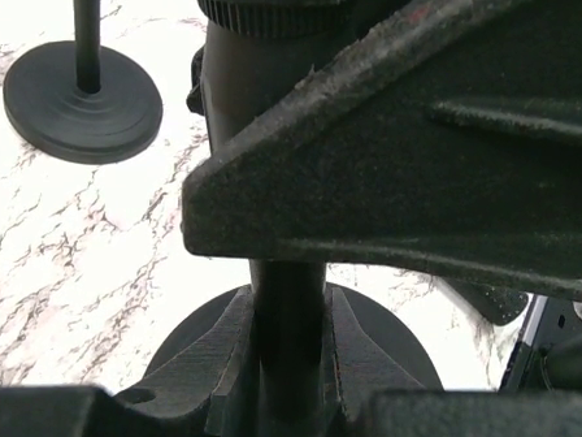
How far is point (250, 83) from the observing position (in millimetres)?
74

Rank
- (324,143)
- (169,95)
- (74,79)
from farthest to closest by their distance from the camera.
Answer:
(169,95)
(74,79)
(324,143)

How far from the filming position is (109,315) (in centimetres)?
33.2

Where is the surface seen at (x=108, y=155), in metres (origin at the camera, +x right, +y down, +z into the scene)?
(-0.134, -0.046, 0.384)

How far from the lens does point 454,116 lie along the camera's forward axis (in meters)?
0.060

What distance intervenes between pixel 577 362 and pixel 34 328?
39.8cm

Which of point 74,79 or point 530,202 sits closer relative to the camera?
point 530,202

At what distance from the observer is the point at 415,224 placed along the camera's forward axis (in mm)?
71

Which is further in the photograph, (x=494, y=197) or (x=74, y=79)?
(x=74, y=79)

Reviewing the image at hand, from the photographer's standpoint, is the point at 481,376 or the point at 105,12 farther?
the point at 105,12

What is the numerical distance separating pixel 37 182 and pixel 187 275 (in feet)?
0.398

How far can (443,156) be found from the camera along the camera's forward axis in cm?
6.5

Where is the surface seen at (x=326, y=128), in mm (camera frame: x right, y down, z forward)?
(4, -11, 64)

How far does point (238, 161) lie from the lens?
2.64 inches

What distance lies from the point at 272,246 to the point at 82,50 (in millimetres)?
341

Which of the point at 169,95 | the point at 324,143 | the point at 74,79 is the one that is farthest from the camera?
the point at 169,95

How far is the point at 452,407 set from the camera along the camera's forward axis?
0.033 meters

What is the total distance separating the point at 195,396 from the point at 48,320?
28.0cm

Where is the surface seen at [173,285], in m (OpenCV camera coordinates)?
(-0.082, 0.047, 0.358)

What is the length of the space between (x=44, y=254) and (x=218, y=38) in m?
0.308

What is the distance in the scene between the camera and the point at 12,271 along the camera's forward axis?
1.064 feet

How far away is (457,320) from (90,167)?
323 mm

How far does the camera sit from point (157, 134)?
420mm
